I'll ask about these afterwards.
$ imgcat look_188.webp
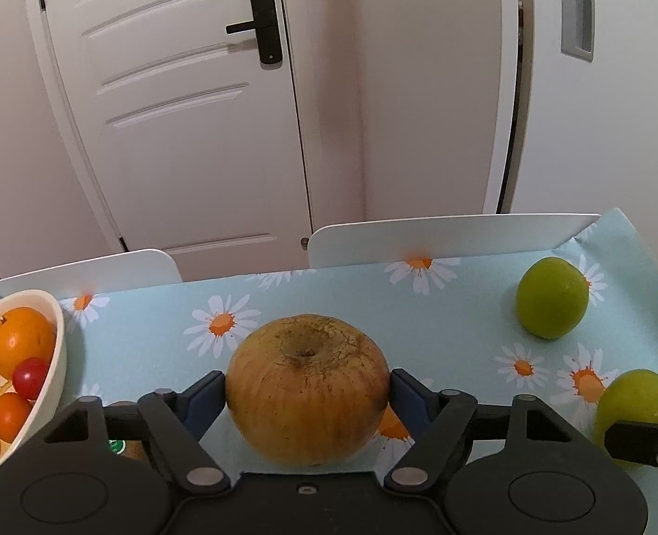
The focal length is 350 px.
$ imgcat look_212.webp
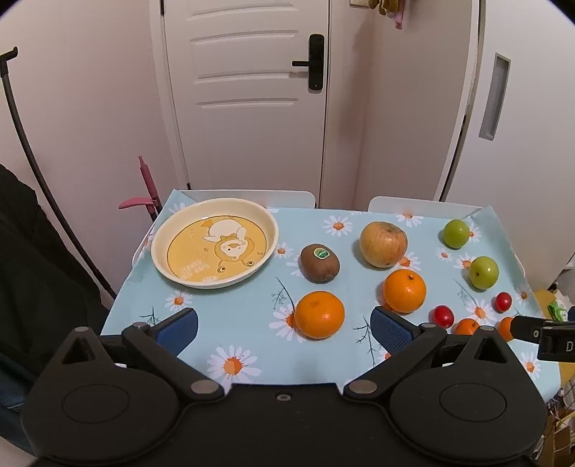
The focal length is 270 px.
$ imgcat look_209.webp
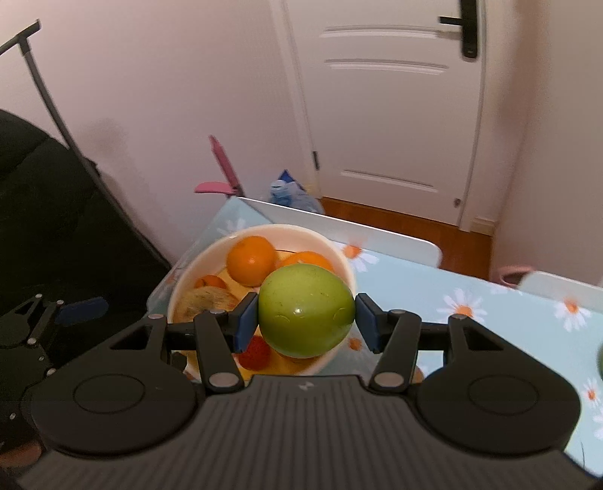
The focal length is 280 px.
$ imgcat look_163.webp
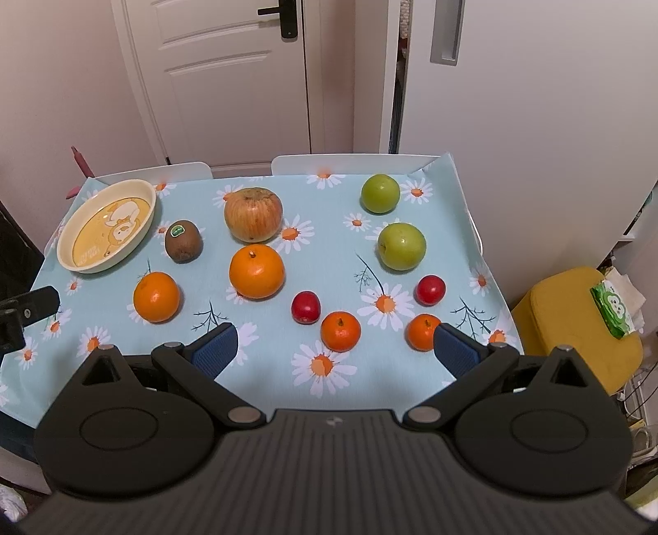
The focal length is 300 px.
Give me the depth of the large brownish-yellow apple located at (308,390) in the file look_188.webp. 11.8 centimetres or so.
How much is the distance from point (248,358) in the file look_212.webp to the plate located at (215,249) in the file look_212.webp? It's about 19.5 centimetres.
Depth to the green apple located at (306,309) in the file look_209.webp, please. Roughly 12.2 centimetres from the viewpoint.
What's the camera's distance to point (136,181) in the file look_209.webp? About 68.8 centimetres.
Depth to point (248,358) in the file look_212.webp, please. Looks like 30.0 centimetres.
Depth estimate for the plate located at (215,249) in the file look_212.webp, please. Estimated at 42.7 centimetres.
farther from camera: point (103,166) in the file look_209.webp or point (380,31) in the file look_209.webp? Point (380,31) in the file look_209.webp sits farther back.
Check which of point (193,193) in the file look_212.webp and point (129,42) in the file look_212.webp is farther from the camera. point (129,42) in the file look_212.webp
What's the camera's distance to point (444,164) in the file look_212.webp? Approximately 49.4 centimetres.
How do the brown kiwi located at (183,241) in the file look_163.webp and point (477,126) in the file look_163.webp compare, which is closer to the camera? Going with the brown kiwi located at (183,241) in the file look_163.webp.
